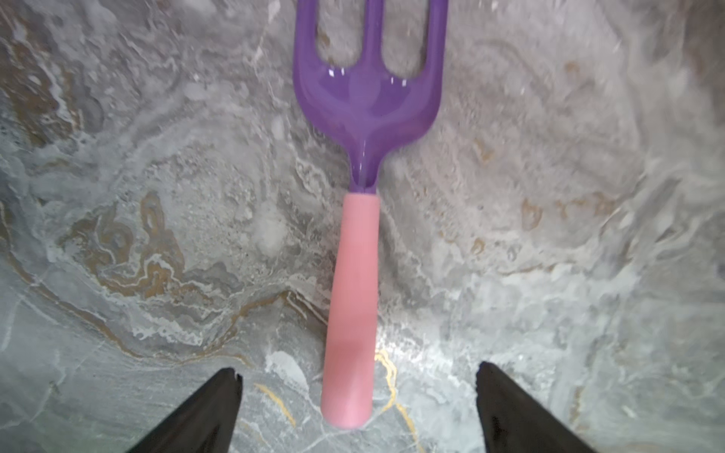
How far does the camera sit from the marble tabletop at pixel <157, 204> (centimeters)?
11.9
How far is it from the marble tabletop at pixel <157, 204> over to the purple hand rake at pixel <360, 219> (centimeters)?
9.6
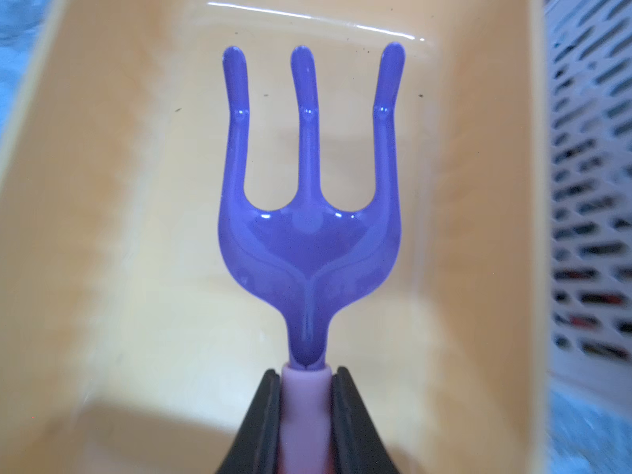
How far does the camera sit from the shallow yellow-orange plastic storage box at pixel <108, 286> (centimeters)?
16.6
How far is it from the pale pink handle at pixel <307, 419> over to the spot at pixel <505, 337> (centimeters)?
10.1
